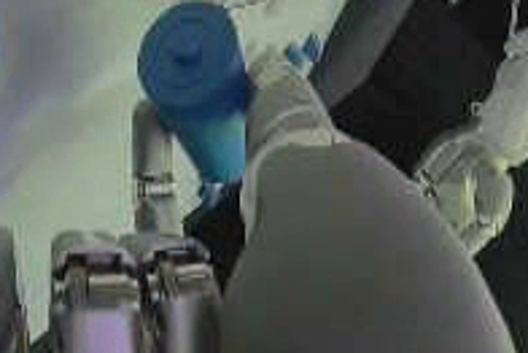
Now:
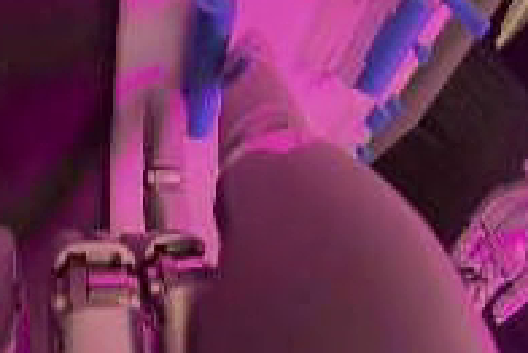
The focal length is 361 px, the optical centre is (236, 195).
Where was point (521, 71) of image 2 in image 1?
[475, 28]
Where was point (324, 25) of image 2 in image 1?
out of view
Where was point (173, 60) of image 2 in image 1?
out of view
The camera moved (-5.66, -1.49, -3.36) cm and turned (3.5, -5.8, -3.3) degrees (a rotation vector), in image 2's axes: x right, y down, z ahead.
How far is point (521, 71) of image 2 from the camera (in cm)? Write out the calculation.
Match in image 1: (475, 28)
Lens distortion: too large to triangulate
Depth ≈ 183.8 cm
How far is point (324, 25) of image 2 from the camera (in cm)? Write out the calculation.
Match in image 1: out of view, so can't triangulate
Depth ≈ 17.2 cm
